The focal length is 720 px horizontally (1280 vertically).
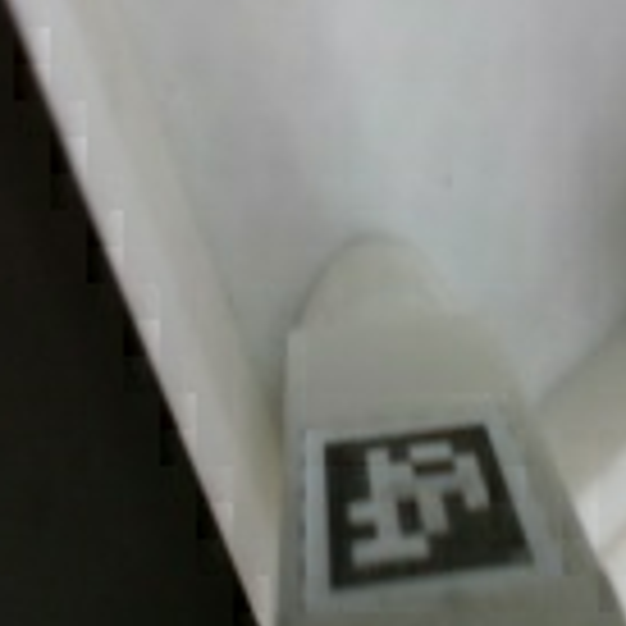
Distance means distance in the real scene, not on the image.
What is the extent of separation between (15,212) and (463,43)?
3.18 inches

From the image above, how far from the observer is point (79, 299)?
13.6cm

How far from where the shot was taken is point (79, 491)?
0.462 ft

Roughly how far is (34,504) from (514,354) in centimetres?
9.2

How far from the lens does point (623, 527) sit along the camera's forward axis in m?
0.113

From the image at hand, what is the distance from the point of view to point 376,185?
0.432 feet

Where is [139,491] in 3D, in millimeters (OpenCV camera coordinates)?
(-33, 19, 141)

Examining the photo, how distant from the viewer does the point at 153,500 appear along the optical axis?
0.141 metres

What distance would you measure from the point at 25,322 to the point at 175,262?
3.9cm

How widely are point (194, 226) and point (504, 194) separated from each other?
5.7 centimetres

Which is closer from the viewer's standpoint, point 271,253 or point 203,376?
point 203,376

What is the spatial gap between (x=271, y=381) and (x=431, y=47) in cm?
4.5

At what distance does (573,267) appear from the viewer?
13.3 centimetres

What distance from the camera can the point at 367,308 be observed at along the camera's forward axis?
4.36 inches

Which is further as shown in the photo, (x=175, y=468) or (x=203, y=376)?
(x=175, y=468)

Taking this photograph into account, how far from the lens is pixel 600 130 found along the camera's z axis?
130 mm

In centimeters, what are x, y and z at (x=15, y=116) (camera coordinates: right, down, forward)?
(-5.1, -1.9, 13.1)

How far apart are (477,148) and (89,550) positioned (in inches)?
3.35

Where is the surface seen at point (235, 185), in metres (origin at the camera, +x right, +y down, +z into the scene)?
(-0.014, -0.013, 0.132)

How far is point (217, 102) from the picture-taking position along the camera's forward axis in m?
0.130

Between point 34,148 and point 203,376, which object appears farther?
point 34,148
